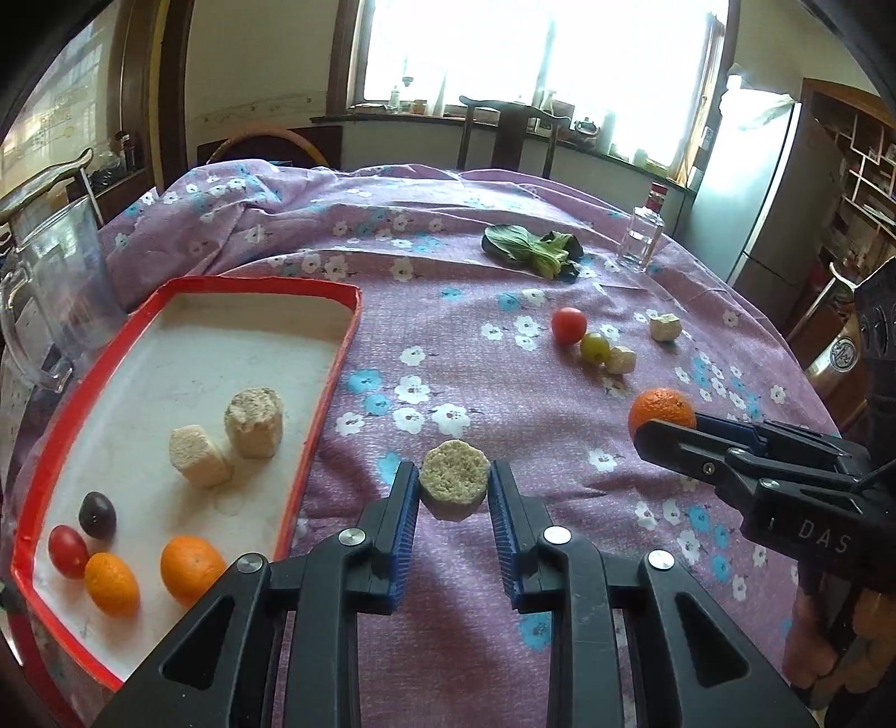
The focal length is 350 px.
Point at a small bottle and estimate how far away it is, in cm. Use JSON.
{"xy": [645, 228], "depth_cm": 40.9}
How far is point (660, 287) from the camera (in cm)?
41.8
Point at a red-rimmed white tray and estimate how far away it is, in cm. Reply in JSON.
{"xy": [203, 340], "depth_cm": 22.7}
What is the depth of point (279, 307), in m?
0.253
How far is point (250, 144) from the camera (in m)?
1.113
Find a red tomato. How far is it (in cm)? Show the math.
Location: (567, 322)
Endpoints: (569, 307), (569, 345)
Span in pixels = 345 - 307 = 38 px
Actual span ≈ 3.2 cm
Distance = focal length * actual span / span in pixels = 350 * 3.2 / 38 = 29.5 cm
